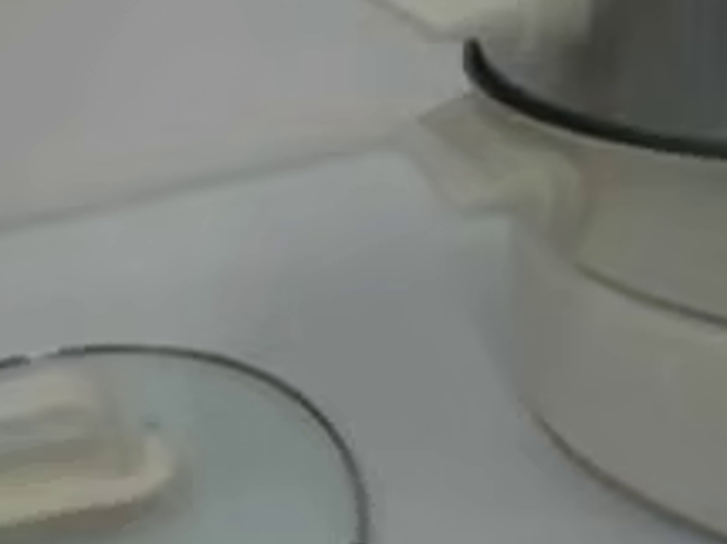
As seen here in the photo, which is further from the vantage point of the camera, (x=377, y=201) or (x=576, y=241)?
(x=377, y=201)

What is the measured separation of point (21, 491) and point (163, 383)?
0.121 m

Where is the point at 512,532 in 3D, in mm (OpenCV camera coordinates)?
(51, 94, 426)

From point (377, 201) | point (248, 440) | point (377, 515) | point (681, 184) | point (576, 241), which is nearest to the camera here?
point (681, 184)

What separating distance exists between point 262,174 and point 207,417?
0.275 meters

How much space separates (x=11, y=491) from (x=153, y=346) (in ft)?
0.525

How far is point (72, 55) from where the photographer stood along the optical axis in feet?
2.292

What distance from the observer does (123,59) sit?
0.706 meters

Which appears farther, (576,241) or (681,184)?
(576,241)

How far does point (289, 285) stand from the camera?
610 mm

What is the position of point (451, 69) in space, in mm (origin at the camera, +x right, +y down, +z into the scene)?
(52, -130, 753)

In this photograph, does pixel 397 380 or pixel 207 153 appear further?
pixel 207 153

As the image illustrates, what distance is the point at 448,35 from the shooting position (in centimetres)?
34.1

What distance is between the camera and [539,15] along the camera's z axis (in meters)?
0.342

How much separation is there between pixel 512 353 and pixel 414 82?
0.311m

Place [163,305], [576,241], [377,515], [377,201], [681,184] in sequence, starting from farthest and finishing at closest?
[377,201], [163,305], [377,515], [576,241], [681,184]

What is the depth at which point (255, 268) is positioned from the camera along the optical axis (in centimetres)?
63.4

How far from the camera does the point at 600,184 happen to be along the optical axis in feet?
1.207

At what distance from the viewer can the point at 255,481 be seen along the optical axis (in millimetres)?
461

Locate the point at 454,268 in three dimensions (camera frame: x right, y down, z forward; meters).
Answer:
(0.043, -0.002, 0.605)

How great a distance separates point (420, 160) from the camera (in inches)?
16.17

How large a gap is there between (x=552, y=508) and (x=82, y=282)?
32.2 cm

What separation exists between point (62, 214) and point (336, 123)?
7.55 inches
